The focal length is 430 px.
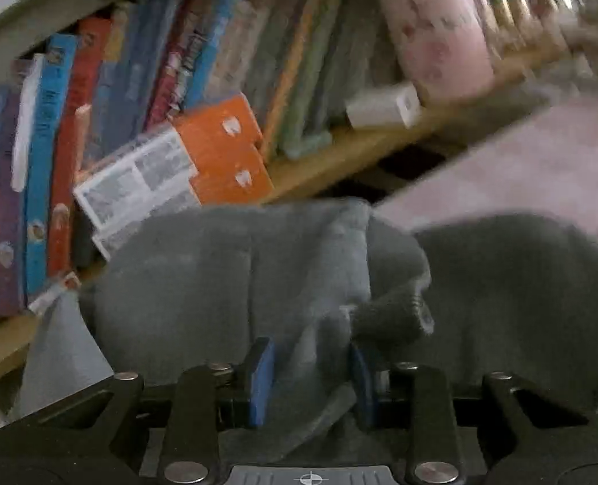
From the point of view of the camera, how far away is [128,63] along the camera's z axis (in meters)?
0.311

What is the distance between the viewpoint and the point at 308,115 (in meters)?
0.375

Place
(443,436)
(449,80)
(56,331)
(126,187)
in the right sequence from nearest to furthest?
(443,436) < (56,331) < (126,187) < (449,80)

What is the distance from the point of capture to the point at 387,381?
0.097 meters

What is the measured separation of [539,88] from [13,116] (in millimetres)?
494

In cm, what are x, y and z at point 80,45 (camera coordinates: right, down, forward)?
(-18.0, -16.1, 29.1)

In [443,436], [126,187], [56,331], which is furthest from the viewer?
[126,187]

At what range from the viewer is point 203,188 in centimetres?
31.4

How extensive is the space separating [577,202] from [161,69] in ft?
1.080

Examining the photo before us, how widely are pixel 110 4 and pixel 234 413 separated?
1.122ft

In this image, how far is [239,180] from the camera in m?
0.323

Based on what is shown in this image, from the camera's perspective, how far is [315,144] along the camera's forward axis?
1.190 ft

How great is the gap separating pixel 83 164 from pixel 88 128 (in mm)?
30

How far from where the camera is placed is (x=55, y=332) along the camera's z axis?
201mm

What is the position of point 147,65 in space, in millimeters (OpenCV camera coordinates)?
(-126, -146, 316)

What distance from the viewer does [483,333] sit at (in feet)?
0.555

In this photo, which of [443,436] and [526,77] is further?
[526,77]

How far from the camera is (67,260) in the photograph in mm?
337

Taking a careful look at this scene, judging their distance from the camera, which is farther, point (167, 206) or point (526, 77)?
point (526, 77)

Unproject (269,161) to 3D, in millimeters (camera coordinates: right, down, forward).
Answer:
(-26, -71, 373)

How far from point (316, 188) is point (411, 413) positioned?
0.900 ft

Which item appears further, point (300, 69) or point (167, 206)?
point (300, 69)

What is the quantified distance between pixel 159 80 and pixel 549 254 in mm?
309
